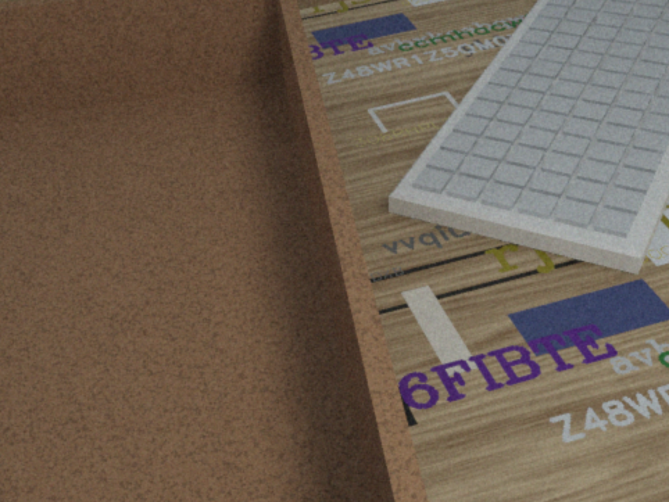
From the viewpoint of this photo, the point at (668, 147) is 51 centimeters away.
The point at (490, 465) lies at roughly 37 centimeters from the camera.
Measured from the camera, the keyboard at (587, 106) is 55 centimeters away.
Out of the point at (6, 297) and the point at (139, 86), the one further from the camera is the point at (139, 86).
